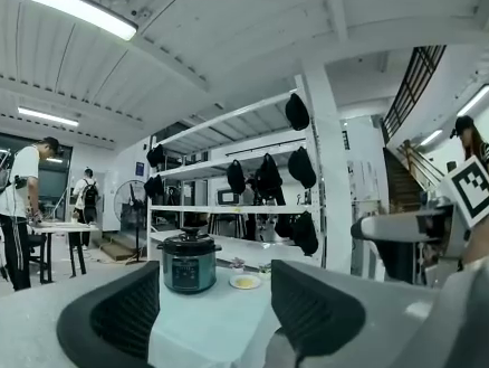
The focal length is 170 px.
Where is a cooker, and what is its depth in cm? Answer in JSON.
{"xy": [190, 265], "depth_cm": 63.9}
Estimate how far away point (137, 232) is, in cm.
260.9
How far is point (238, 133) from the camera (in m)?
1.936
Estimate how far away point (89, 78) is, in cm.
203.6
